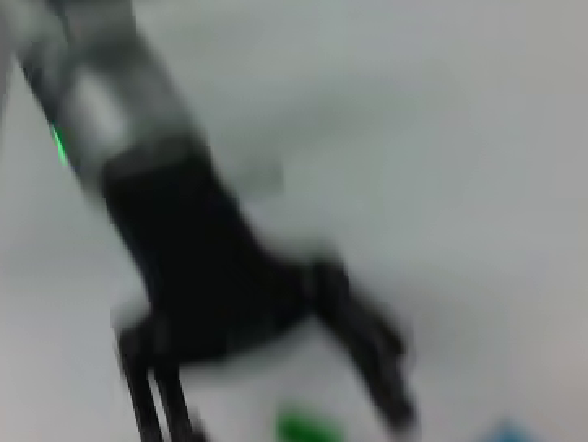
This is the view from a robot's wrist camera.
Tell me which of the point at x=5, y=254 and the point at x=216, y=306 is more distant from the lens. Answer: The point at x=5, y=254
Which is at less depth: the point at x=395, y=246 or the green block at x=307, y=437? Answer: The green block at x=307, y=437
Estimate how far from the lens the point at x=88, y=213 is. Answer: 59.4cm
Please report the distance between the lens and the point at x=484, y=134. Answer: 61.0cm
